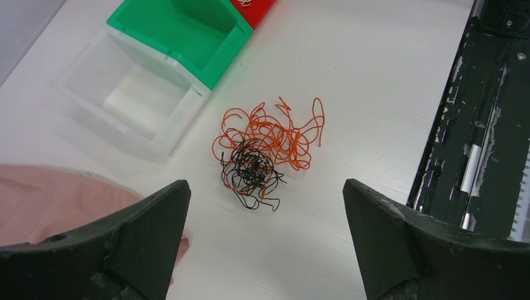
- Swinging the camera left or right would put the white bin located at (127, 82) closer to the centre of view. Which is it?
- left
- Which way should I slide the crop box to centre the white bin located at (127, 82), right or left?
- left
